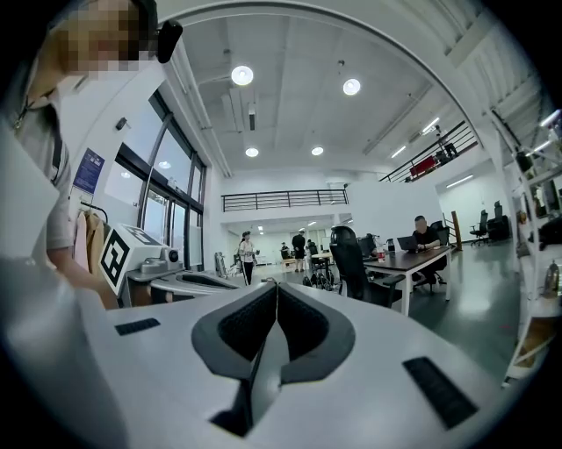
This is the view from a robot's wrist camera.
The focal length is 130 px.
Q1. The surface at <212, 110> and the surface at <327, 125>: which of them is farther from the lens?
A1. The surface at <327, 125>.

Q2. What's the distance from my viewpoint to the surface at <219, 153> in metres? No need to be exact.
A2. Approx. 4.6 meters.

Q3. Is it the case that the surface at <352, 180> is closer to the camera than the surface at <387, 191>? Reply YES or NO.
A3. NO.

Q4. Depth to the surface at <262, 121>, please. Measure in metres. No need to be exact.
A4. Approx. 4.3 meters.

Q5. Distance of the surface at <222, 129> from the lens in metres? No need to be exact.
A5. Approx. 4.1 meters.

